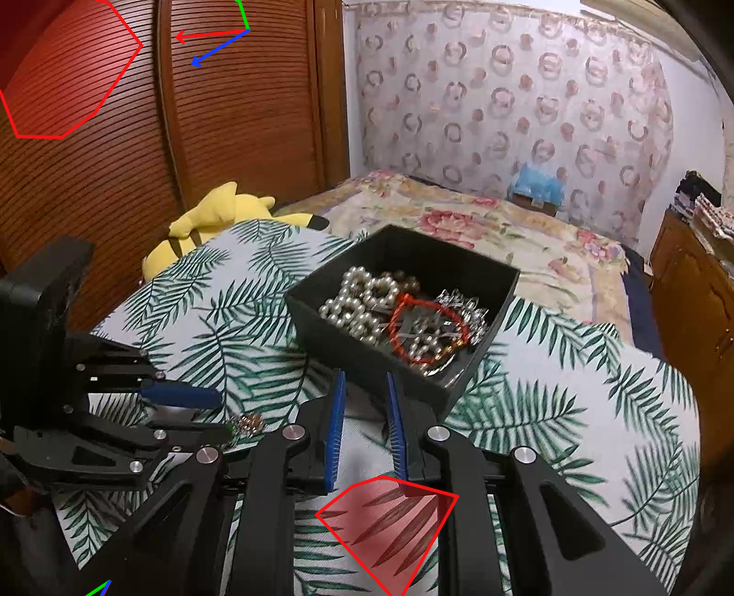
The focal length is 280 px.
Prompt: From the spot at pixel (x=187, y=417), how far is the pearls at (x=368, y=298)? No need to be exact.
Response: 0.18 metres

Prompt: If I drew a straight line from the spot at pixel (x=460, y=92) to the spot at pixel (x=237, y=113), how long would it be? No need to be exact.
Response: 1.48 metres

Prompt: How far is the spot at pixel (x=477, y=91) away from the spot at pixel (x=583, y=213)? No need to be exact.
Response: 1.08 metres

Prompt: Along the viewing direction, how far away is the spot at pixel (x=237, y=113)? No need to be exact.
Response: 0.78 metres

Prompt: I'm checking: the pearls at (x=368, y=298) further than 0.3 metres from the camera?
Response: No

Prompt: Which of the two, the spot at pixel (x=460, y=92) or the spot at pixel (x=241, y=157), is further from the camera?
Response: The spot at pixel (x=460, y=92)

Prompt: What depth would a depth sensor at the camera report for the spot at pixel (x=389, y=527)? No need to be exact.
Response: 0.12 metres

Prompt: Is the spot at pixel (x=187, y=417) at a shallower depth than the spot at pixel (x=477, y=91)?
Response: Yes

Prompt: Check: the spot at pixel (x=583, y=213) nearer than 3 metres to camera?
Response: Yes

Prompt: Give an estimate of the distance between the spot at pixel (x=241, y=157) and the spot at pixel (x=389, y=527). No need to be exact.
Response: 1.15 metres

